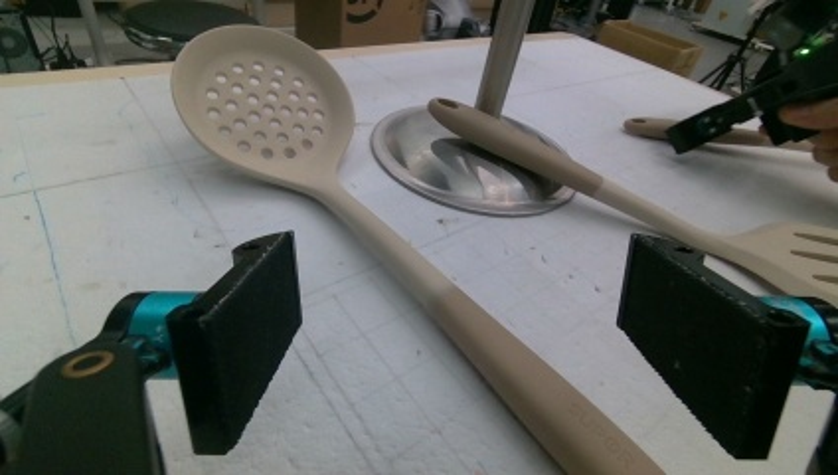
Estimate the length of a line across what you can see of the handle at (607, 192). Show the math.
Physical span ≈ 20.1 cm
Endpoints: (429, 103), (720, 249)
Apparent span = sqrt((720 - 429)^2 + (249 - 103)^2) = 326 px
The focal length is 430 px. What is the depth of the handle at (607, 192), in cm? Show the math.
Distance = focal length * physical span / apparent span = 430 * 20.1 / 326 = 26.5 cm
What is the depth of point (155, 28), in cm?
98.8
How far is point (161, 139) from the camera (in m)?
0.264
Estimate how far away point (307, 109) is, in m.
0.272
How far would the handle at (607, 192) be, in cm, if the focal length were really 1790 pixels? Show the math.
Distance = focal length * physical span / apparent span = 1790 * 20.1 / 326 = 110.4 cm
